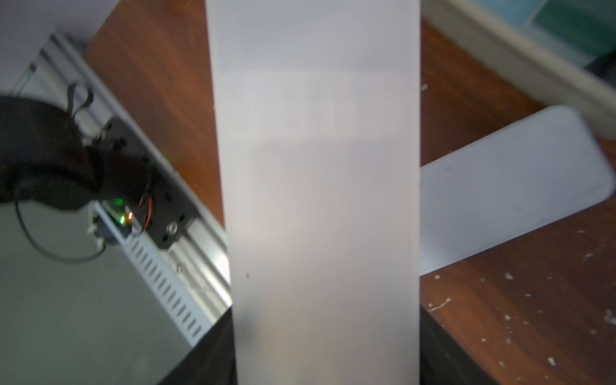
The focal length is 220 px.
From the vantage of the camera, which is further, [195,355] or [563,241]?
[563,241]

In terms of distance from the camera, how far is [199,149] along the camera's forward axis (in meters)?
0.304

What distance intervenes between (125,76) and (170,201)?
0.724 ft

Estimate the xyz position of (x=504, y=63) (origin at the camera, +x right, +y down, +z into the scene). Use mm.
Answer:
(185, -119, 211)

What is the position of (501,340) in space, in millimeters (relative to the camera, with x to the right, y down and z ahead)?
(186, 137, 214)

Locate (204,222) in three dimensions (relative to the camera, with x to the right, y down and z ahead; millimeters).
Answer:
(-149, 37, 291)

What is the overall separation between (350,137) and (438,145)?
0.224 m

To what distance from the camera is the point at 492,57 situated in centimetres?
21.6

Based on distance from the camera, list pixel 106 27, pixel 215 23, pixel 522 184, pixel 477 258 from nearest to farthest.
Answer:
pixel 215 23 < pixel 522 184 < pixel 477 258 < pixel 106 27

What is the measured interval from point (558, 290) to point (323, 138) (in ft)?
0.964

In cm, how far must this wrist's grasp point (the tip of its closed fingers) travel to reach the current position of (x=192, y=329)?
26.3

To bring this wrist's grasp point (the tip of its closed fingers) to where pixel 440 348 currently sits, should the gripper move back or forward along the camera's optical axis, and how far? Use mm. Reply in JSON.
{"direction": "back", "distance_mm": 32}

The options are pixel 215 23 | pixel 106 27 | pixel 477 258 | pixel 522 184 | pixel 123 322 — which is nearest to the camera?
pixel 215 23

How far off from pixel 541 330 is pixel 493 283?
0.055 m

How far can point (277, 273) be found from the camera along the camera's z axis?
7.0cm

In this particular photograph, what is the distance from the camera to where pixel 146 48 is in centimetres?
34.6

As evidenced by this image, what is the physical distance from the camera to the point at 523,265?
217mm

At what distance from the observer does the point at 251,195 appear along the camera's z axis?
0.069 meters

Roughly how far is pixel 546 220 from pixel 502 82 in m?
0.143

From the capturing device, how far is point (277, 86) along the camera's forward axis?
67 millimetres

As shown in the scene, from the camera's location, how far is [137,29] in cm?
35.4

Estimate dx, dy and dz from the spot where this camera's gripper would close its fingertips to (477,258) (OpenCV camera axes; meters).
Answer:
(0.169, 0.013, 0.130)

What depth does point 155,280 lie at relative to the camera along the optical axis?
0.290 m

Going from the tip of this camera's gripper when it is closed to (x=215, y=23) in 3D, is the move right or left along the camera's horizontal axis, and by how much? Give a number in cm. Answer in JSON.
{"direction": "left", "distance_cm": 3.1}

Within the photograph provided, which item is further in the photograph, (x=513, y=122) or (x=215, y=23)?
(x=513, y=122)

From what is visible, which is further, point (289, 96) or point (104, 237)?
point (104, 237)

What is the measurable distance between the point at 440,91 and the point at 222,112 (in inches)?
10.57
